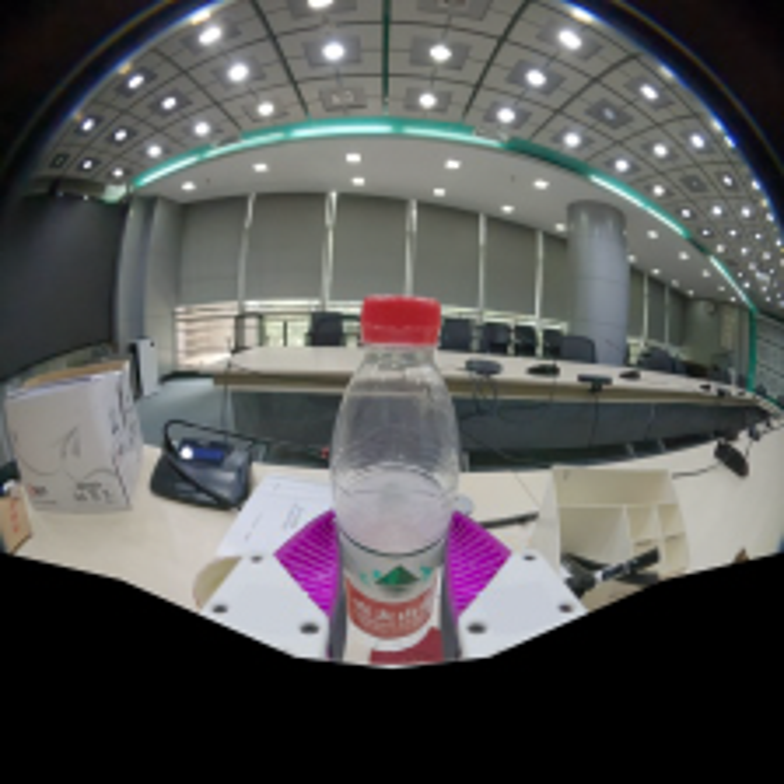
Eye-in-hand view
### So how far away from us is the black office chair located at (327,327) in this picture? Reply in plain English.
Its depth is about 426.5 centimeters.

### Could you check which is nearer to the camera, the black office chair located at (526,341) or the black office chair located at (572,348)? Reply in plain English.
The black office chair located at (572,348) is nearer.

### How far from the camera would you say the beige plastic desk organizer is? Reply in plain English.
That's 28.1 centimeters.

